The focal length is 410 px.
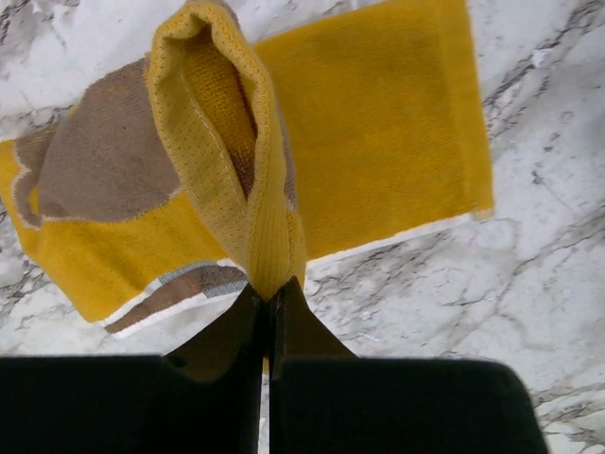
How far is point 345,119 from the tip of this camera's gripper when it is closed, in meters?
0.110

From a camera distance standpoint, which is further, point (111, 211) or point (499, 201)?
point (499, 201)

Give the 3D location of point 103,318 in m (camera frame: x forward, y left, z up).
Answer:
(0.246, 0.122, -0.056)

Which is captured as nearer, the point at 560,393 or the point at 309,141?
the point at 309,141

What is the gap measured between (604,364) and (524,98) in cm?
20.0

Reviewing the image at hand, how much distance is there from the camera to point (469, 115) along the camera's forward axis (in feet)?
0.734

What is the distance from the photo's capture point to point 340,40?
20.8 centimetres

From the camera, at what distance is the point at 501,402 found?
0.032 metres

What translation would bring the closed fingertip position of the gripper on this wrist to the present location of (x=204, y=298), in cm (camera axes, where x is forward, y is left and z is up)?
(10.2, 4.9, -2.4)

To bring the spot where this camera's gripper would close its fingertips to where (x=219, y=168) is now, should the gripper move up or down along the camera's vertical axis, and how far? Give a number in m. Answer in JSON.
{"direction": "up", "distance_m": 0.039}

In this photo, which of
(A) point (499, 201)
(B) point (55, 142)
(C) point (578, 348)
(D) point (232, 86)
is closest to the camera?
(D) point (232, 86)

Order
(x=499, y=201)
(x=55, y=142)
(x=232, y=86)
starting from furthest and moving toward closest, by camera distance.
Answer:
(x=499, y=201) > (x=55, y=142) > (x=232, y=86)

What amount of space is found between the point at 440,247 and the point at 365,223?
0.175ft

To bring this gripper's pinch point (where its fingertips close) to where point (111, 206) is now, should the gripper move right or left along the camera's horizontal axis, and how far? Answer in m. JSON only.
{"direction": "left", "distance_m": 0.092}

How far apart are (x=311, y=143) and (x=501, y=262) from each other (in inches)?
5.63

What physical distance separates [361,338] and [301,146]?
5.47 inches

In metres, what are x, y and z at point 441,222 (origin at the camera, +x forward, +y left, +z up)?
(0.250, -0.084, 0.003)

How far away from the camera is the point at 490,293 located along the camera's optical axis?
10.55 inches

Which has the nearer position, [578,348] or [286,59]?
[286,59]

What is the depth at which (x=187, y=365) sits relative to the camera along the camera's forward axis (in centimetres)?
6.9

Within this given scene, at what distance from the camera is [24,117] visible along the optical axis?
0.742ft

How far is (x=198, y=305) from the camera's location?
27.0 cm

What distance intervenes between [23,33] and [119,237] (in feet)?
0.386

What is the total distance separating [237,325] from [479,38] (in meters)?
0.201

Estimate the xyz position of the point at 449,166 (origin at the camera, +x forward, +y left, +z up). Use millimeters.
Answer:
(231, -82, 34)

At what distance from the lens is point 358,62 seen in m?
0.211

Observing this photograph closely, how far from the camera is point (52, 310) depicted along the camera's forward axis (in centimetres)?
27.1
